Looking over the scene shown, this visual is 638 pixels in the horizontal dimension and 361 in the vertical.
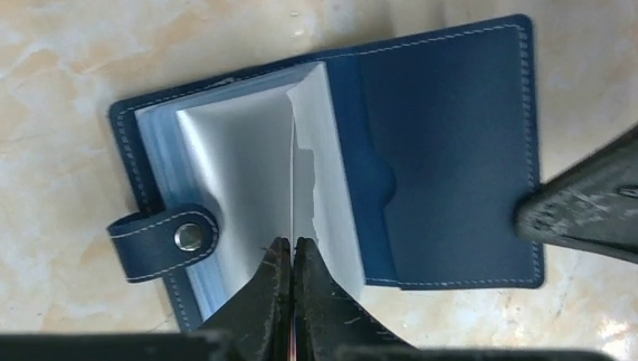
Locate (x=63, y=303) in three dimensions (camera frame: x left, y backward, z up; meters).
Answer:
(0.098, -0.179, -0.047)

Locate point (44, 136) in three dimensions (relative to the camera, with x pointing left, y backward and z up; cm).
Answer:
(9.6, -16.3, 1.5)

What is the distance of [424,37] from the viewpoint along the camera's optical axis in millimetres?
166

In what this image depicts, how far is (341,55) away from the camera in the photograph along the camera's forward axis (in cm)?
17.5

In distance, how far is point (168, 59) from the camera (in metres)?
0.173

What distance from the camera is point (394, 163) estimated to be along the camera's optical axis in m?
0.182

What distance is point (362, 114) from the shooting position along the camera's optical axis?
0.178m

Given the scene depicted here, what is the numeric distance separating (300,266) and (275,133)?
0.065 meters

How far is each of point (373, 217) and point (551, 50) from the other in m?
0.125

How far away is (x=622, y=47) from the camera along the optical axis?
25.0 centimetres

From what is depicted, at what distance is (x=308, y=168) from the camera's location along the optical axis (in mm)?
179

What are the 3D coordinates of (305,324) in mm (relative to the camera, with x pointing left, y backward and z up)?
(2, -83, -25)

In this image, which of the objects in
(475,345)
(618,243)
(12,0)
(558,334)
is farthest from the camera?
(558,334)

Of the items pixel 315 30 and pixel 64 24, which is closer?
pixel 64 24

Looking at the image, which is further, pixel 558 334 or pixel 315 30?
pixel 558 334

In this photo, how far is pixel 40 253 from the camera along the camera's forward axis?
0.563 feet

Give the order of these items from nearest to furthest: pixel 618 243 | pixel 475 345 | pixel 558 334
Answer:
pixel 618 243 < pixel 475 345 < pixel 558 334

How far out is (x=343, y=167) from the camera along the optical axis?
18.7 centimetres

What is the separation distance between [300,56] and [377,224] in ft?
0.237

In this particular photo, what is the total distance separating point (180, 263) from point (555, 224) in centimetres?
13.4

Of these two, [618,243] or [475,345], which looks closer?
[618,243]

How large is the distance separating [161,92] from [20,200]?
2.48 inches

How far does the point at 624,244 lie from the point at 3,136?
0.711ft
